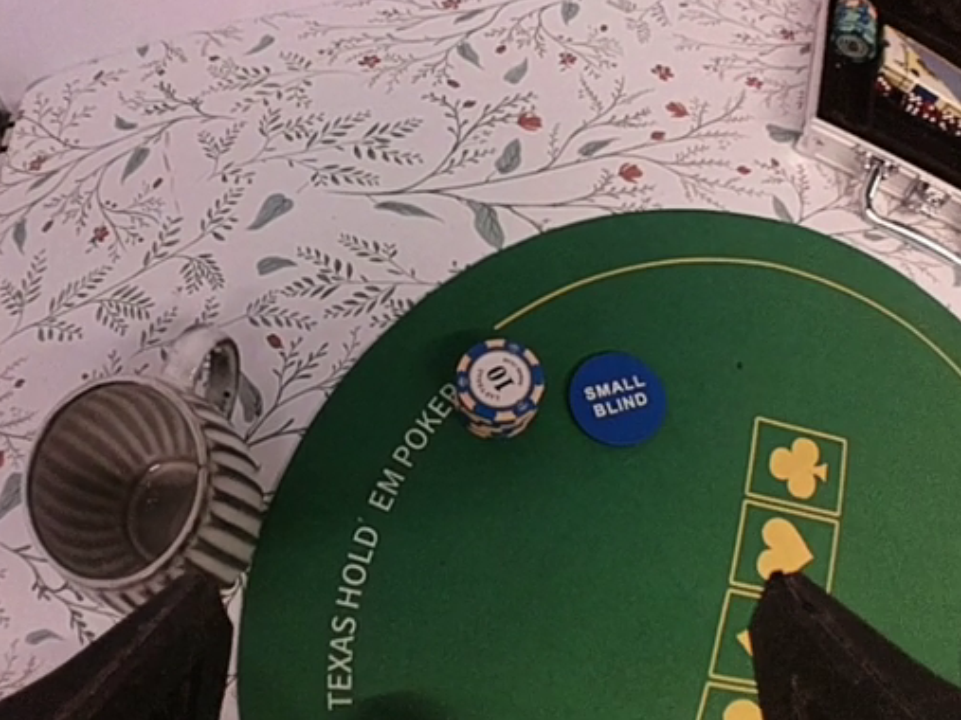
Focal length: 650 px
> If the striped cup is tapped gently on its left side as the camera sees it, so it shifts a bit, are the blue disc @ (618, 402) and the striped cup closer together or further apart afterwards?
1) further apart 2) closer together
2
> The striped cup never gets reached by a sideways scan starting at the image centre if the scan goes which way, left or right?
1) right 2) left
1
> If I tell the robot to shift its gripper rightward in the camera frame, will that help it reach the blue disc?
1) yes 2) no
1
